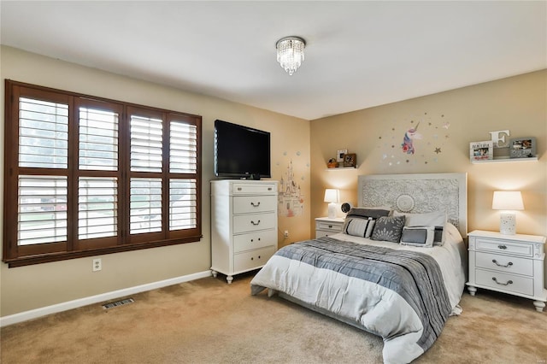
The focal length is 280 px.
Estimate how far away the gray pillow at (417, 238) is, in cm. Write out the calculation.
Endpoints: (401, 236), (434, 237)
Actual size ≈ 35.5 cm
Apparent size = √((434 - 401)² + (237 - 236)²) = 33 px
Distance from the camera = focal length · actual size / apparent size = 280 · 35.5 / 33 = 301.2 cm
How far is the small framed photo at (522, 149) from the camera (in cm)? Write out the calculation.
Endpoints: (509, 148), (536, 148)
Actual size ≈ 28.8 cm
Apparent size = 536 - 509 = 27 px
Distance from the camera = focal length · actual size / apparent size = 280 · 28.8 / 27 = 298.7 cm
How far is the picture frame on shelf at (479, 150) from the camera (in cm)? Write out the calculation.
Endpoints: (469, 150), (493, 150)
Actual size ≈ 28.5 cm
Apparent size = 493 - 469 = 24 px
Distance from the camera = focal length · actual size / apparent size = 280 · 28.5 / 24 = 332.5 cm
